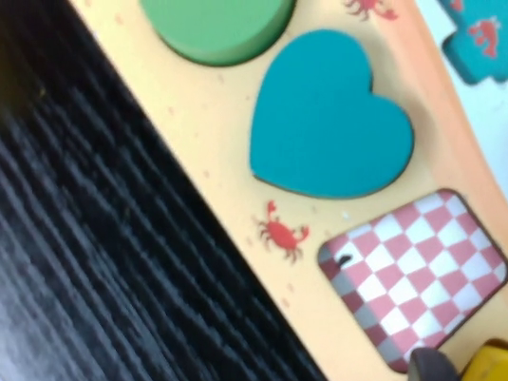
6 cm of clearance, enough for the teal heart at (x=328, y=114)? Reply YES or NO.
YES.
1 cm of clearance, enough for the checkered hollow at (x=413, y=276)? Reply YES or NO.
NO.
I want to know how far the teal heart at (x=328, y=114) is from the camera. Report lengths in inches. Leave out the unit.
5.1
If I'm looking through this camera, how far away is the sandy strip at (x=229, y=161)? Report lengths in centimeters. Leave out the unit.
13.4
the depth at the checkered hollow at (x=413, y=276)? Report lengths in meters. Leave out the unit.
0.131
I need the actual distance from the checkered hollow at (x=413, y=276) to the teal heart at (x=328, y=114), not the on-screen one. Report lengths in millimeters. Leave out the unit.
42
